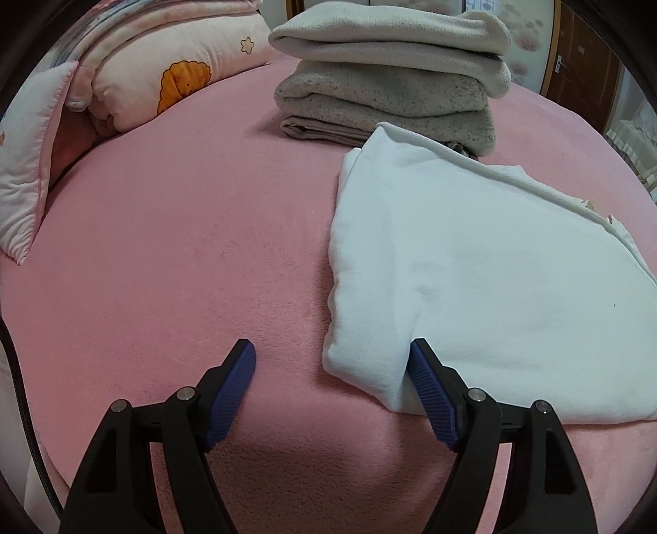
Operator: The white folded garment seen at (x=472, y=263) is how far from the camera in inches?
Robot: ~5.1 inches
Operator: What is the depth value of the pink bed seen at (x=172, y=254) in inches?
Robot: ~5.7 inches
Operator: Depth to pixel (x=505, y=261), please. (in inches)
Robot: ~5.0 inches
Operator: I want to know how far pixel (x=403, y=126) is from the camera. (in inches)
Robot: ~7.8 inches
